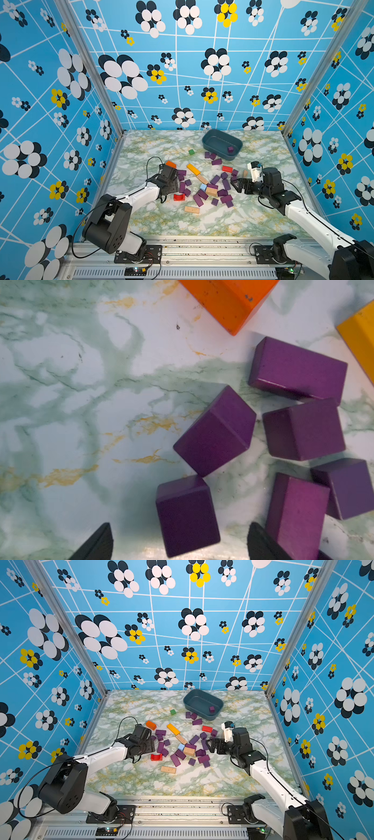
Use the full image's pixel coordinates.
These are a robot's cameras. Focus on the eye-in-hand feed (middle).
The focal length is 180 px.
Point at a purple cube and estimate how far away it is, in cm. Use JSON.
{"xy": [189, 510], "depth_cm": 9.6}
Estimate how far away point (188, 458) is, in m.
0.12
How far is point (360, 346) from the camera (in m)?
0.13
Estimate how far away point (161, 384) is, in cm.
12.6
